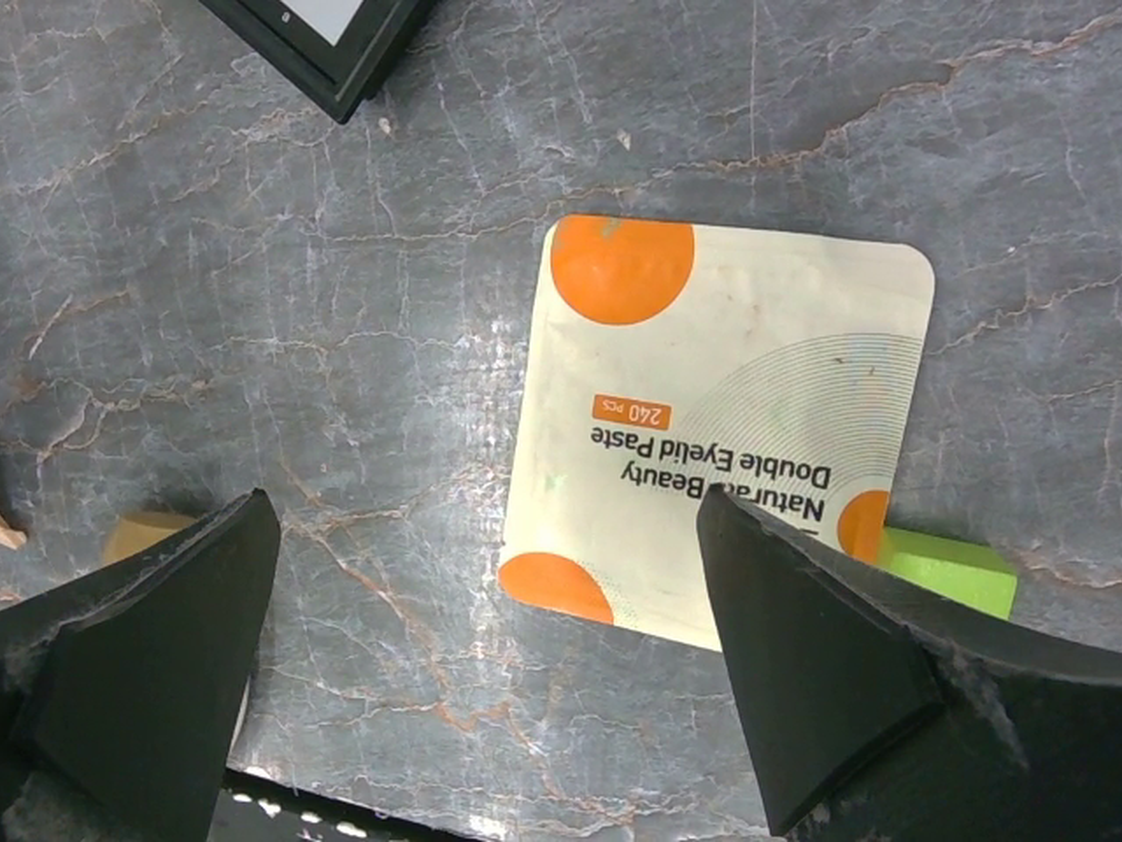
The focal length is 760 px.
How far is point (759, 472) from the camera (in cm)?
19.8
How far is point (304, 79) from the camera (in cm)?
21.0
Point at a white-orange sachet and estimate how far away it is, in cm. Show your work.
Location: (728, 456)
Opposite edges: (520, 409), (897, 459)
Span in pixels = sqrt((897 - 520)^2 + (459 - 409)^2) = 380 px
True span ≈ 9.9 cm
Depth = focal length * true span / span in pixels = 760 * 9.9 / 380 = 19.8 cm
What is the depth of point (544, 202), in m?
0.213
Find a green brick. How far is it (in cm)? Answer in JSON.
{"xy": [947, 572], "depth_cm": 16.6}
